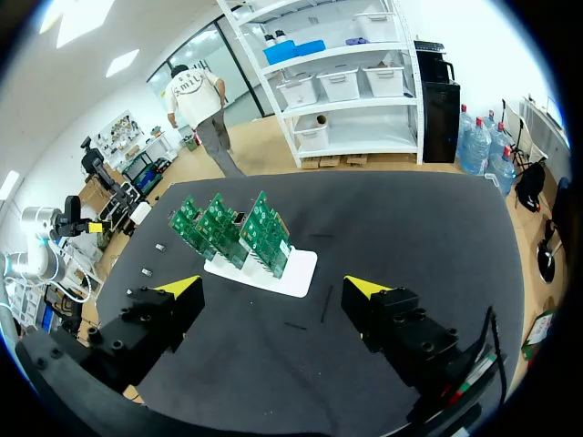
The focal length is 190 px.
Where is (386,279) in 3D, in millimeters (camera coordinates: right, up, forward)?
(153, -97, 233)

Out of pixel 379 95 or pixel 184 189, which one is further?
pixel 379 95

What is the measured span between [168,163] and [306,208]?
14.063 feet

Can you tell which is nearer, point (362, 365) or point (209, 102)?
point (362, 365)

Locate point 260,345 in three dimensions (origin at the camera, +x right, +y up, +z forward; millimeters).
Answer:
(-29, -197, 234)

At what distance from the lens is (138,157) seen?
116.74 inches

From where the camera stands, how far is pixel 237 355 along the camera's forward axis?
23.1 cm

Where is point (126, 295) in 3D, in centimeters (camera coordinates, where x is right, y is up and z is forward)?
(-47.1, -25.5, 40.7)

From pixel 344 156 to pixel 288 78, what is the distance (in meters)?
0.866

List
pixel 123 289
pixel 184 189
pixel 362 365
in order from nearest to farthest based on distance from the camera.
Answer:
1. pixel 362 365
2. pixel 123 289
3. pixel 184 189

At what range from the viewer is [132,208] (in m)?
1.744

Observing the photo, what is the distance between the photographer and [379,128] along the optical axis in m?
1.495

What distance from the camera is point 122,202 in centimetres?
160.9

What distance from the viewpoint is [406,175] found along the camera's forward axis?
340 millimetres

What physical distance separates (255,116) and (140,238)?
11.218ft

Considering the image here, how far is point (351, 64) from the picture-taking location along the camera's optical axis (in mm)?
1211

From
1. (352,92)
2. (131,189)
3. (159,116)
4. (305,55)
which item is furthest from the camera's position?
(159,116)

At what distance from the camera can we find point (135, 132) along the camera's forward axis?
309.7 centimetres

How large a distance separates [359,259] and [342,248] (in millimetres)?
36

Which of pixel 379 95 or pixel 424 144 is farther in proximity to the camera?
pixel 424 144

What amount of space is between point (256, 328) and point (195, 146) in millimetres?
4195

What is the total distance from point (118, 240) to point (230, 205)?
275.1 cm

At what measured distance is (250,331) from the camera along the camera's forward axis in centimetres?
25.4
